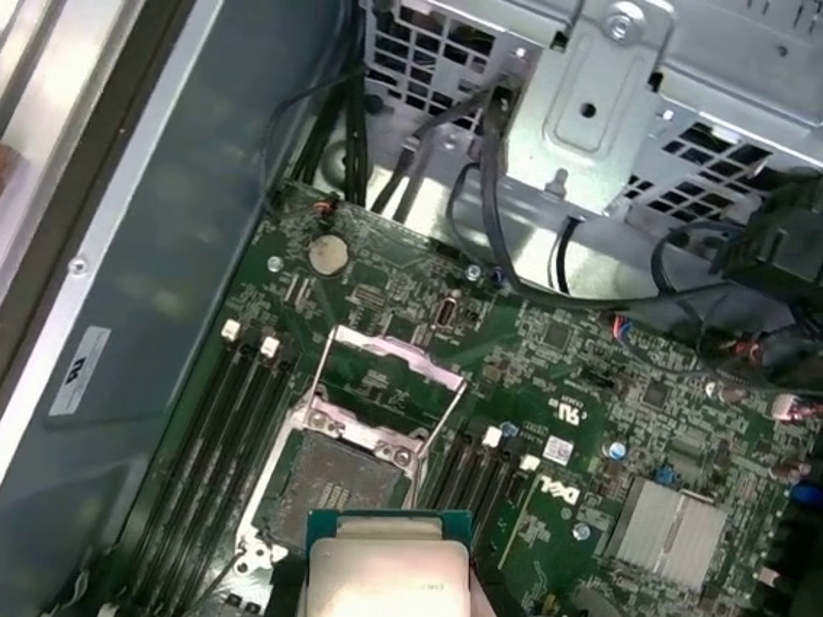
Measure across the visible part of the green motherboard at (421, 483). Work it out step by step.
Real span ~ 29.8 cm
Opposite edges: (186, 385), (735, 615)
Apparent span = sqrt((735 - 186)**2 + (615 - 385)**2) = 595 px
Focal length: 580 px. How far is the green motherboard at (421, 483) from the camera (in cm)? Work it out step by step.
Depth = focal length * real span / apparent span = 580 * 29.8 / 595 = 29.0 cm
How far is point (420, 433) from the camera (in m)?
0.289
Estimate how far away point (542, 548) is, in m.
0.286
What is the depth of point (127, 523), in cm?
28.6
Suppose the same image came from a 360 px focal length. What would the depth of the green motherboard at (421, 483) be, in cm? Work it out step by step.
Depth = focal length * real span / apparent span = 360 * 29.8 / 595 = 18.0 cm
